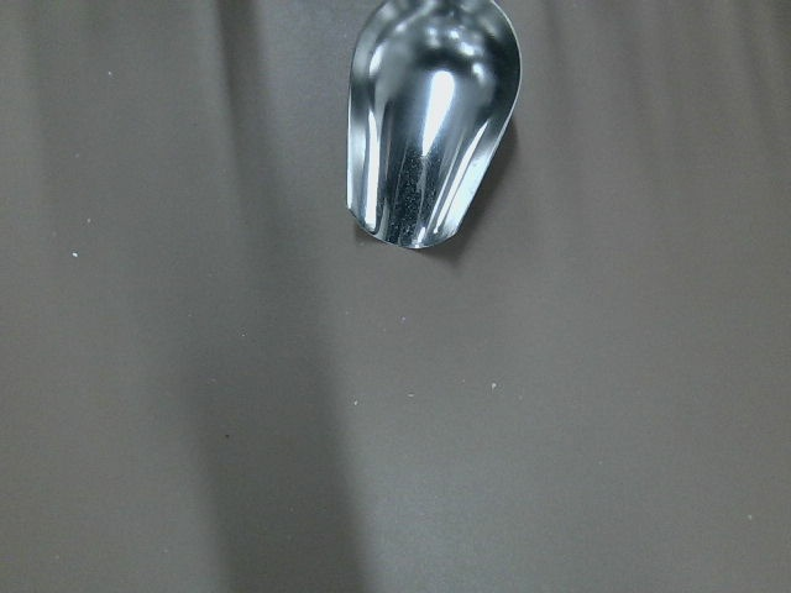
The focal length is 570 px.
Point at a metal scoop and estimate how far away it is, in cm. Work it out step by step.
Pixel: (438, 62)
Opposite edges: (348, 122), (505, 125)
Span in the image = √((505 - 348)² + (125 - 122)²) = 157 px
Physical span ≈ 9.2 cm
Depth = focal length · physical span / span in the image = 570 · 9.2 / 157 = 33.4 cm
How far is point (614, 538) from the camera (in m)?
0.349
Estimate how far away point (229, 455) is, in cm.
35.5
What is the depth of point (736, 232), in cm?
35.2
